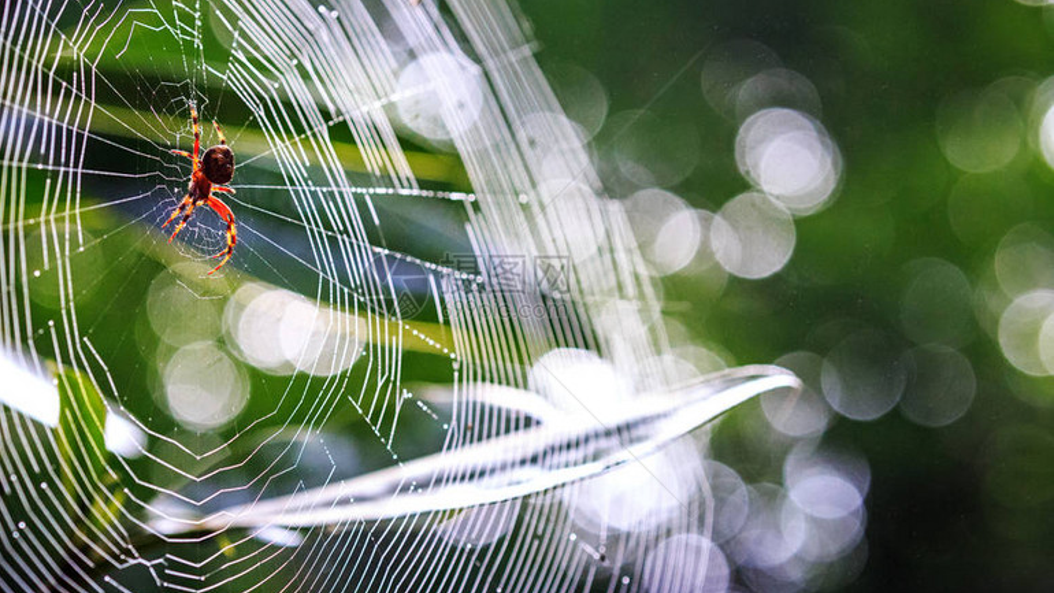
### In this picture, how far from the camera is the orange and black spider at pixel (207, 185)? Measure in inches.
8.8 inches or so.

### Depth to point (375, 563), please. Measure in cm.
Around 20.4 centimetres.

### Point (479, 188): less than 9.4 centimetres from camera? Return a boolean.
False

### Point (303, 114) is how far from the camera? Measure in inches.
Roughly 7.8 inches.

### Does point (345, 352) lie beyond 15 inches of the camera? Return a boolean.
False

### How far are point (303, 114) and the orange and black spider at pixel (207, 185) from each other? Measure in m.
About 0.033 metres apart.

